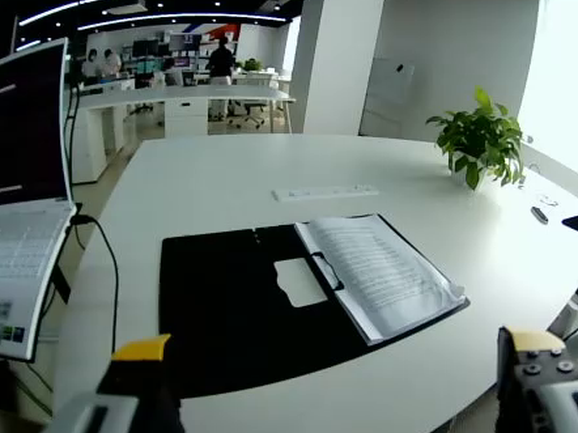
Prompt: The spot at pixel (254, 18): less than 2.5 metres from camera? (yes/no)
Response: No.

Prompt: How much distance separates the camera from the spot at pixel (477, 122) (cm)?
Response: Approx. 77.3 centimetres.

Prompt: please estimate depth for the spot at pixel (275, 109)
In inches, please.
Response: Approx. 142.5 inches.

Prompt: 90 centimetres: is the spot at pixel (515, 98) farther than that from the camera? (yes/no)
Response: Yes.

